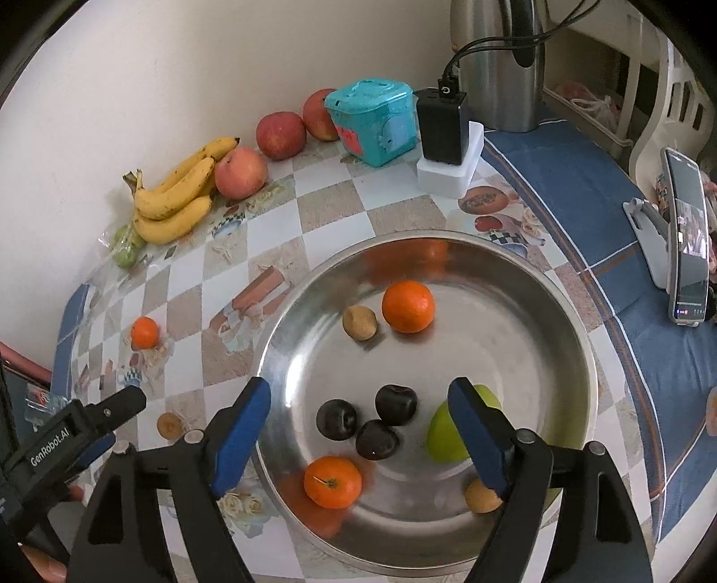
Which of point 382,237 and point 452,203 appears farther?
point 452,203

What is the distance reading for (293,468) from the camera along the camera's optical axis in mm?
166

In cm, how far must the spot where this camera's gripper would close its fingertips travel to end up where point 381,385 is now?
6.7

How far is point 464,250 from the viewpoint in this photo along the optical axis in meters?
0.187

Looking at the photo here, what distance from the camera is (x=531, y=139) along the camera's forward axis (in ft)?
0.839

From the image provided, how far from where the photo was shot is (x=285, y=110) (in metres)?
0.348

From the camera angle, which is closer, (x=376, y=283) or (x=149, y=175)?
(x=376, y=283)

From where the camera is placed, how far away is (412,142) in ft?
0.919

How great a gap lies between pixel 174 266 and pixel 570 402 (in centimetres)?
44.6

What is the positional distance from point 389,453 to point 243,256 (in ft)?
0.794

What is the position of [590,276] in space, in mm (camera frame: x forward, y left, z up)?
(174, -204, 28)

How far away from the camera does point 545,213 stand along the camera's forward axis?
0.209 meters

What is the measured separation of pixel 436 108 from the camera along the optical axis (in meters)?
0.172

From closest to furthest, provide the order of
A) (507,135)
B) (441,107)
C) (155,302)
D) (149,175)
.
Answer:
(441,107) < (507,135) < (155,302) < (149,175)

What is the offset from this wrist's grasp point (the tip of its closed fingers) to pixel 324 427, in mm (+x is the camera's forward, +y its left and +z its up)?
(40, 23, -42)

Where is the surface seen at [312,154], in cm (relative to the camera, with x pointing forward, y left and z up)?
(33.8, 6.2, 21.6)

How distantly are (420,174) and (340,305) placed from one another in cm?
15.1

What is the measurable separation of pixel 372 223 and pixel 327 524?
25.1 cm

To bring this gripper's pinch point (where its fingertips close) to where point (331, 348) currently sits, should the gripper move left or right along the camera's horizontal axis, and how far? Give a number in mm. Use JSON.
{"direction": "left", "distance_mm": 21}

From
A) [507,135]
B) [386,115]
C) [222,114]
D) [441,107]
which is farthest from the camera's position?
[222,114]

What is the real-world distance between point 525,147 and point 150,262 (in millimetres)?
567

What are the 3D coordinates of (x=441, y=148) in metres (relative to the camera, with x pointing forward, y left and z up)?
(0.209, -0.076, 0.144)

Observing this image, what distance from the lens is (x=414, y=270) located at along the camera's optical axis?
20.8cm

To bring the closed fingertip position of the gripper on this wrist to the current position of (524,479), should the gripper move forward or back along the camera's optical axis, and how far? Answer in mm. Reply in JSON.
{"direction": "back", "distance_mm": 80}

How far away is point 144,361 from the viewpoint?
269 millimetres

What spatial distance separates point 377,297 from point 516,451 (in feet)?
0.539

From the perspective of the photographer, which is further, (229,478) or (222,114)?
(222,114)
